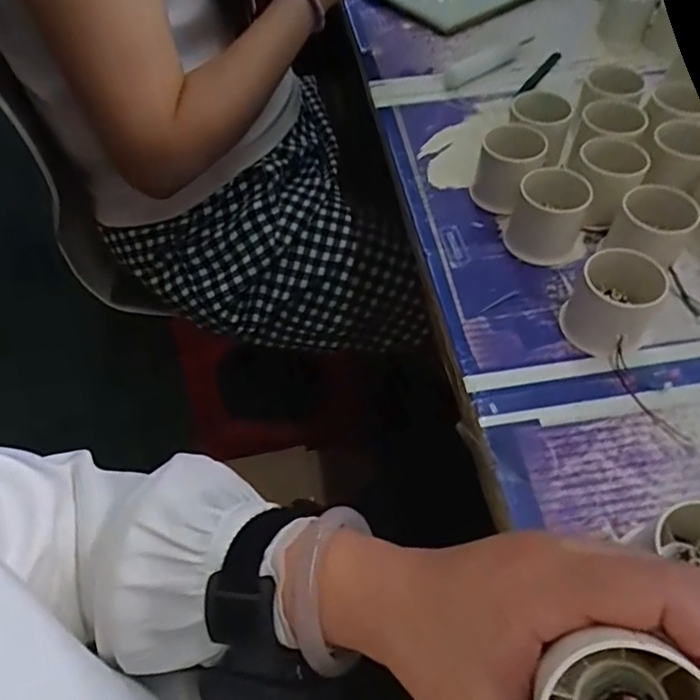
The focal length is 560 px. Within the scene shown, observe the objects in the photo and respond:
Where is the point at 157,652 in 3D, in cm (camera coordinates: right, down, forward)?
(-9.2, 14.5, 27.0)

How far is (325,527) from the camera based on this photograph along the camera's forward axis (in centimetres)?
25.6

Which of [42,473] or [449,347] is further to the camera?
[449,347]

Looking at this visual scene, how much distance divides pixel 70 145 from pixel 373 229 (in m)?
0.338

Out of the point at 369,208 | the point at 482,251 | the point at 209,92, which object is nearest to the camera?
the point at 482,251

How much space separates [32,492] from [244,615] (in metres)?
0.121

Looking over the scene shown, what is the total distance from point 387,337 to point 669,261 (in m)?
0.364

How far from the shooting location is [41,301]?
1.078 meters

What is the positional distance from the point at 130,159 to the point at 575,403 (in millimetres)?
486

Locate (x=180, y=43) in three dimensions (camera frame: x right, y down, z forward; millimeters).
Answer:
(-172, -313, 574)

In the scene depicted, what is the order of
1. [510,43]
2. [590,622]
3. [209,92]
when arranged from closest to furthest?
[590,622] < [209,92] < [510,43]

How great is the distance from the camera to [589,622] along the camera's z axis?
17.2 centimetres

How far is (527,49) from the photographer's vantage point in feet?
1.967

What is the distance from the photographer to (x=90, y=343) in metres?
1.187

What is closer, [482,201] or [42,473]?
[42,473]

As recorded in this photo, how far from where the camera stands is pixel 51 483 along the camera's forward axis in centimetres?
28.3

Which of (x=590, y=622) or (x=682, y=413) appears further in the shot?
(x=682, y=413)

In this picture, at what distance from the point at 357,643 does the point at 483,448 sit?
15.2cm

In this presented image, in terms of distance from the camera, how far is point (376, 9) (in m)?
0.670

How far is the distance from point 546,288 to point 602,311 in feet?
0.160

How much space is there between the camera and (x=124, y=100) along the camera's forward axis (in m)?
0.478

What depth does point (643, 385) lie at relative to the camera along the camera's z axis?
0.363 m

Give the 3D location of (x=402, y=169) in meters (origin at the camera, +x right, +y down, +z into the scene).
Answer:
(0.048, -0.166, 0.517)
